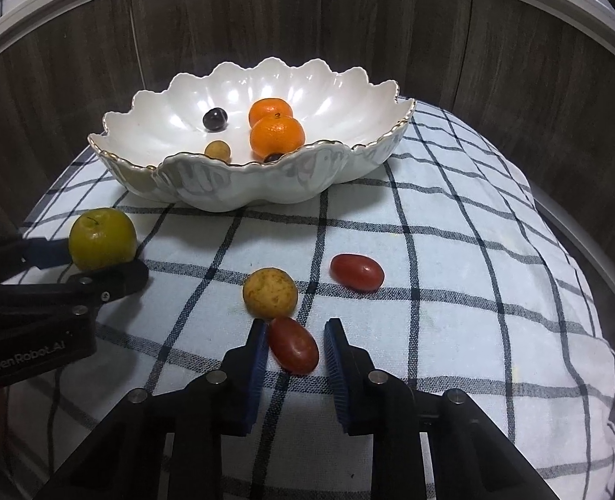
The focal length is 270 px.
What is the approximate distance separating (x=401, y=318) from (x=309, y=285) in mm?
54

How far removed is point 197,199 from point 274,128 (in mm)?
97

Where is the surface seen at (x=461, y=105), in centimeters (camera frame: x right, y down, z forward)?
(28.5, -26.5, 37.9)

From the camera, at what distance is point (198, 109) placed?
10.80 inches

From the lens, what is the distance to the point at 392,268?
6.19 inches

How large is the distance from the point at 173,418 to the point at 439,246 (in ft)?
0.579

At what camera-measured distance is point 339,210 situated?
0.627 ft

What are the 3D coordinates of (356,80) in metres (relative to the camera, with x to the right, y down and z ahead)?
(0.057, -0.192, 0.257)

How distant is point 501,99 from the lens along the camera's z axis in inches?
12.16

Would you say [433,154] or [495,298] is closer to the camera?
[495,298]

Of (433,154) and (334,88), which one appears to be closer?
(433,154)

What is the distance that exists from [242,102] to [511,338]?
0.356 metres

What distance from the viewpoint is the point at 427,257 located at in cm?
16.2

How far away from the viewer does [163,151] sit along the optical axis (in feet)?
0.759

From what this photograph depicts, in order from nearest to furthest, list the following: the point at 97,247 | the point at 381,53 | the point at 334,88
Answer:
the point at 97,247, the point at 334,88, the point at 381,53

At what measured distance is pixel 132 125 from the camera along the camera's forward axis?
20.9 centimetres

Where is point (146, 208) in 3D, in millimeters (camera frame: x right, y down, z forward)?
(-132, -35, 191)

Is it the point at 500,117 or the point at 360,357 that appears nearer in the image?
the point at 360,357

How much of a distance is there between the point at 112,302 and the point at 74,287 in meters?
0.057

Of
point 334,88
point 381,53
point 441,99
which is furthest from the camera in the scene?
point 381,53

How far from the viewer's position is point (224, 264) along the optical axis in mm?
157

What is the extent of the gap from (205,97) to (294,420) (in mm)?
339

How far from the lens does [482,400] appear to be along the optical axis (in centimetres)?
9.9
